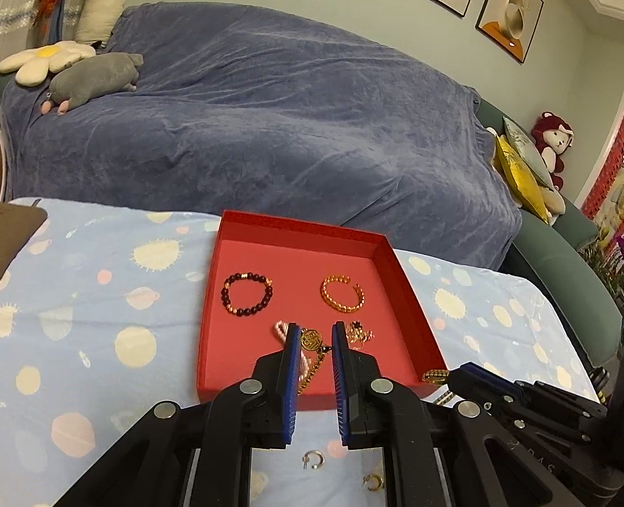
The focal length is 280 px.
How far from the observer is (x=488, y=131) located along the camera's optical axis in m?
1.29

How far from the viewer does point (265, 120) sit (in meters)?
0.86

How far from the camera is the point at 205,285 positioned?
311 millimetres

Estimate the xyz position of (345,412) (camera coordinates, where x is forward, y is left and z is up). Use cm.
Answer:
(7.3, -1.0, -4.6)

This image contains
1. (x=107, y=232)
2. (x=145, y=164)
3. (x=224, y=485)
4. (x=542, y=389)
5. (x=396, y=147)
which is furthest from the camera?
(x=396, y=147)

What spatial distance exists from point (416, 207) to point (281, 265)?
2.262 feet

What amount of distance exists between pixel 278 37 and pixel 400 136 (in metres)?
0.71

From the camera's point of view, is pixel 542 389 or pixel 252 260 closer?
pixel 542 389

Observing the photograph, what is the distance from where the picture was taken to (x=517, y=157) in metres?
1.18

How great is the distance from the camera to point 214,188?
2.546 ft

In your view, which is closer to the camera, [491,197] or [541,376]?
[541,376]

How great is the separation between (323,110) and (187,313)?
1.02 metres

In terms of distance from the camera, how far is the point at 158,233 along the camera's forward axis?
34.7cm

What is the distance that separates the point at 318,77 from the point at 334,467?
49.14 inches

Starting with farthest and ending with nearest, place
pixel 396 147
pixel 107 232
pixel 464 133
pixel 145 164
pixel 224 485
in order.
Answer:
pixel 464 133
pixel 396 147
pixel 145 164
pixel 107 232
pixel 224 485

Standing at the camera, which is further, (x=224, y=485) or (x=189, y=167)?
(x=189, y=167)

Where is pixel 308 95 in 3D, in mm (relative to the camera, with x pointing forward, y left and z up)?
(1025, 18, 646)

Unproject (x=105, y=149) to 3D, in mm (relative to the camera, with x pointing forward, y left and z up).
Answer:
(642, 628, 322)

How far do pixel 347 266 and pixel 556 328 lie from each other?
55.9 centimetres

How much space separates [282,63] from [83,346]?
3.864 feet

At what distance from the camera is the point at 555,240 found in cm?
101.0

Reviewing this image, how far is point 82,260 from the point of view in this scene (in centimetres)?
26.7

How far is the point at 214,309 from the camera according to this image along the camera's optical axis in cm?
29.1
